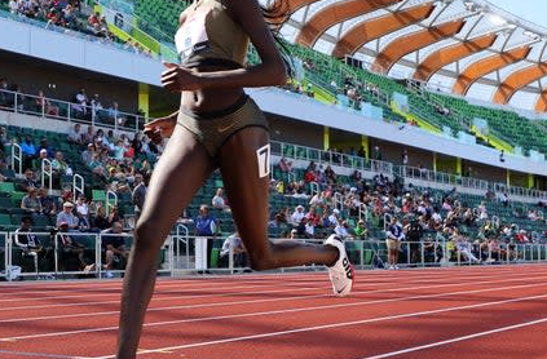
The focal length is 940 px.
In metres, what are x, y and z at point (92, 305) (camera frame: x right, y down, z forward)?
(-2.19, 1.53, 11.60)

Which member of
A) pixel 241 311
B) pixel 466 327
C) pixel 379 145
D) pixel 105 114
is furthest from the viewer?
pixel 379 145

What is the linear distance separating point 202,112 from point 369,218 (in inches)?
1134

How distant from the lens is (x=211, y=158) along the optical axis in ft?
14.2

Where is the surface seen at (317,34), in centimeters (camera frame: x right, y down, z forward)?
(283, -934, 6010)

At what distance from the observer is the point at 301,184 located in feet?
104

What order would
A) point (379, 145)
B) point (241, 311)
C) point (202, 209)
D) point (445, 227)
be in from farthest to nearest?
point (379, 145)
point (445, 227)
point (202, 209)
point (241, 311)

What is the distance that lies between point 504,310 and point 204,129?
7.45 metres

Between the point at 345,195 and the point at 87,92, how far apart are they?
385 inches

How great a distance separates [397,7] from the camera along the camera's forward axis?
59.5 meters

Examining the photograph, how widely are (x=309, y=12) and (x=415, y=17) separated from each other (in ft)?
23.4

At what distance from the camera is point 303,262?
5026 mm

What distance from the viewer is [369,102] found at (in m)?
50.0

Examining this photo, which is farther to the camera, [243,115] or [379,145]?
[379,145]

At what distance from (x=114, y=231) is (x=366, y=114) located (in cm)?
2659

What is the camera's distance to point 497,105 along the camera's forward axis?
72.7 m

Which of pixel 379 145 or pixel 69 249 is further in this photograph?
pixel 379 145

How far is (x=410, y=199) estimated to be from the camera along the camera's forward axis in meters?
39.3

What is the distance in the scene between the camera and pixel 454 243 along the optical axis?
34.6 m

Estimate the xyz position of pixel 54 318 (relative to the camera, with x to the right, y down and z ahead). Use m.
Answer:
(-2.21, 1.41, 9.71)

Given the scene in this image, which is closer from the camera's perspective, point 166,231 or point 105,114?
point 166,231

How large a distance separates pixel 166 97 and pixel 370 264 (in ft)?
37.4

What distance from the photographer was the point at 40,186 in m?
21.2
